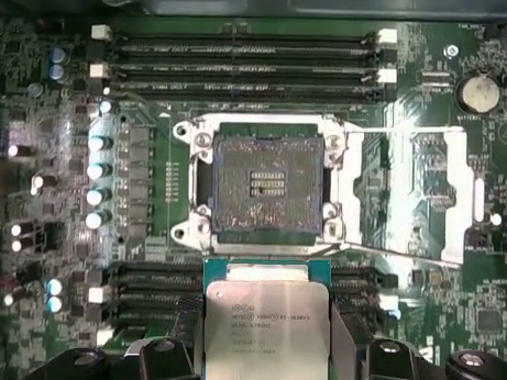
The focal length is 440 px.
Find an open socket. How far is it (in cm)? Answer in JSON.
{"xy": [265, 187], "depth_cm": 23.5}
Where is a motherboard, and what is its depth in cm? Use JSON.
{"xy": [419, 171], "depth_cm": 23.7}
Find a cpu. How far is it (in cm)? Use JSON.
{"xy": [265, 319], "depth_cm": 15.0}
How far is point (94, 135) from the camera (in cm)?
23.3
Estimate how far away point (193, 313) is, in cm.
13.8
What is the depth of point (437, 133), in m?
0.238
